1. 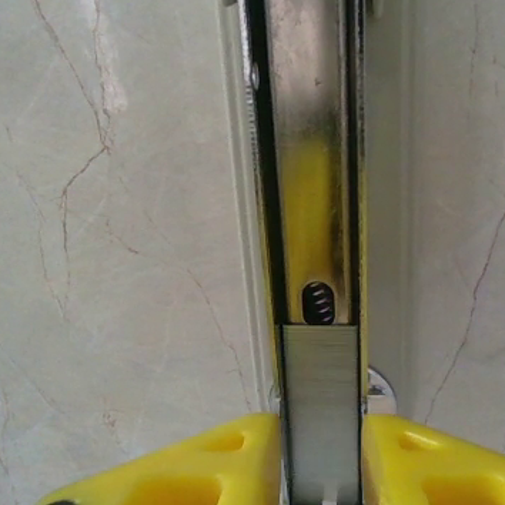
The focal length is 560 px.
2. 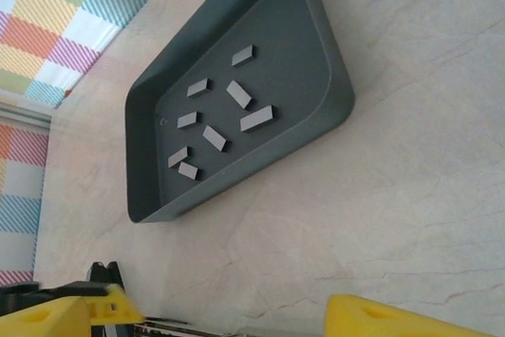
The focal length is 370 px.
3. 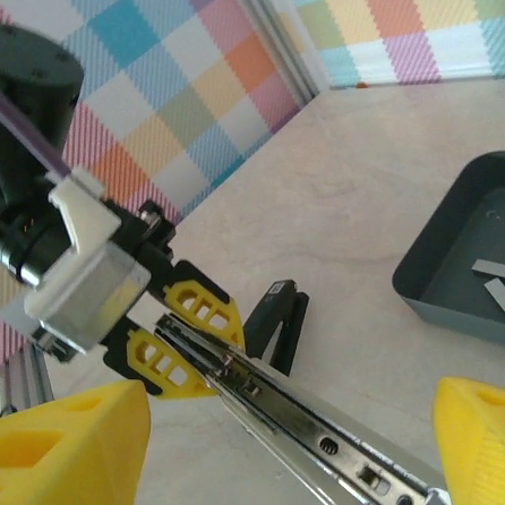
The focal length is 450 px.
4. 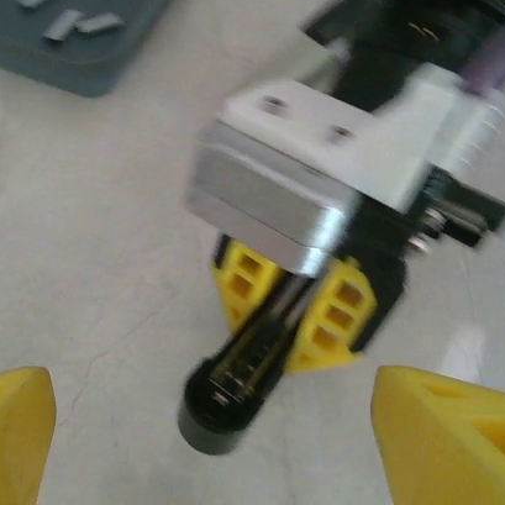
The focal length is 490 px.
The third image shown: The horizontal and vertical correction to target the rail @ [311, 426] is 10 millimetres to the right and 77 millimetres down.
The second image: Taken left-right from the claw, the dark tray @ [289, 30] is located 76 millimetres to the right.
